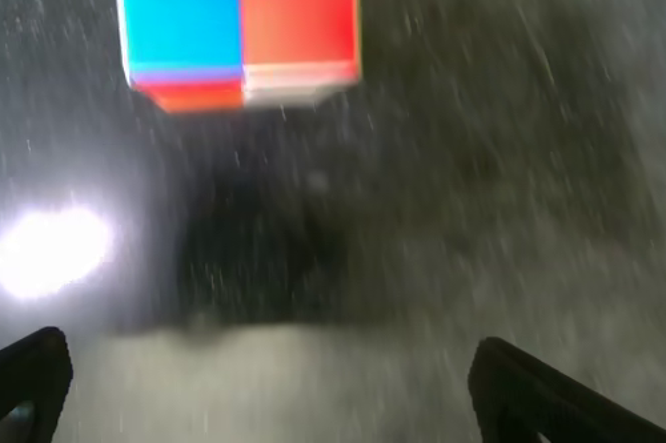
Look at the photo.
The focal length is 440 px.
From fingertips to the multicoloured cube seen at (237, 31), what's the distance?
Looks like 2.7 in.
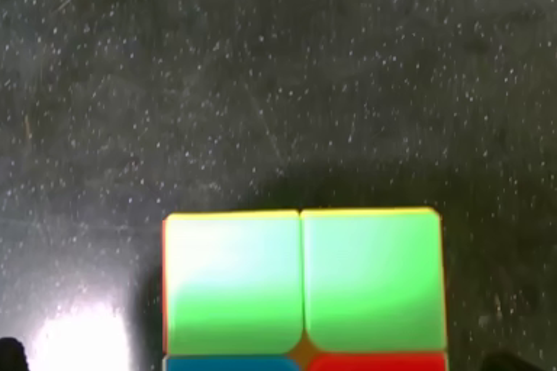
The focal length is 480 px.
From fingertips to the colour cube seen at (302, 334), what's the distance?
Looks like 0.9 in.
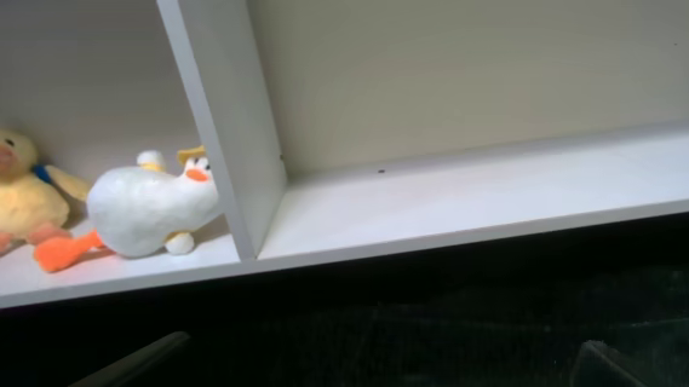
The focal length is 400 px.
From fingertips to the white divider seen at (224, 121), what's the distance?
Looks like 9.8 in.
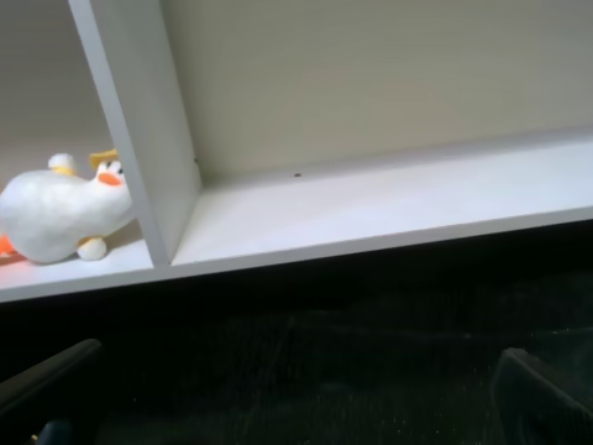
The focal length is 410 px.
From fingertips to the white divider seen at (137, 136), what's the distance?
Looks like 9.5 in.
